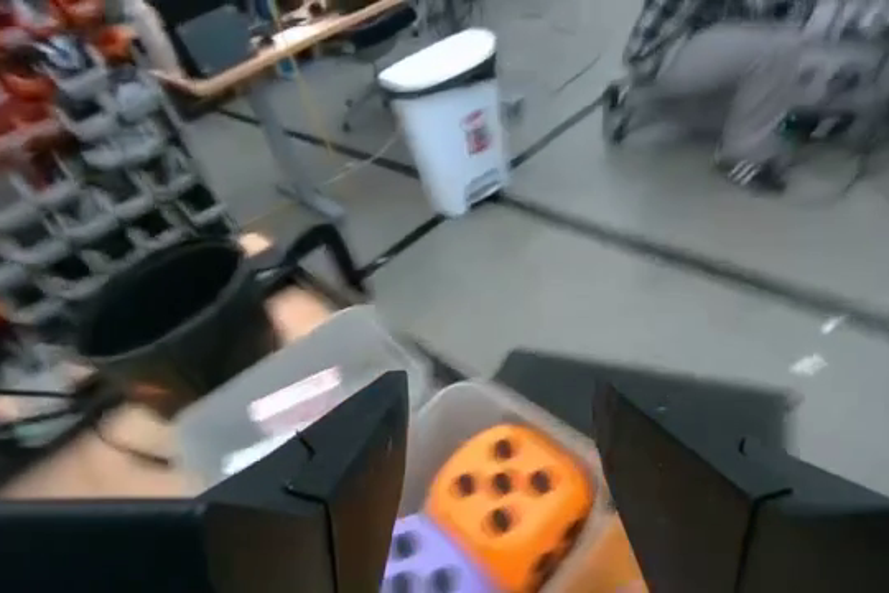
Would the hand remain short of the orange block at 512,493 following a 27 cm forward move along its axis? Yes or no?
no
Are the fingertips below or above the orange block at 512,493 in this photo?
above
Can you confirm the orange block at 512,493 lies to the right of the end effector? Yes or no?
yes
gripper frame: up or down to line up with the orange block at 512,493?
down
